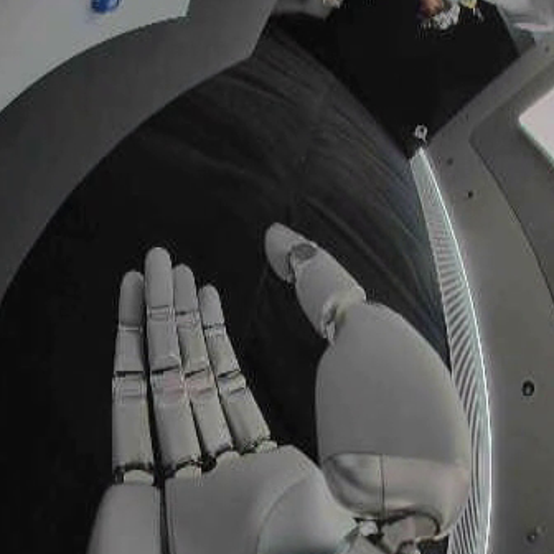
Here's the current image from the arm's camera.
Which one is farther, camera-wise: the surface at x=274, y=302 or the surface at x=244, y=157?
the surface at x=244, y=157
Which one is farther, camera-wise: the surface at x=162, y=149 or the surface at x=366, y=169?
the surface at x=366, y=169
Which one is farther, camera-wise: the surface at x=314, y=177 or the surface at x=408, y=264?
the surface at x=408, y=264
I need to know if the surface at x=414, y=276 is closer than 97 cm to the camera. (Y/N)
N
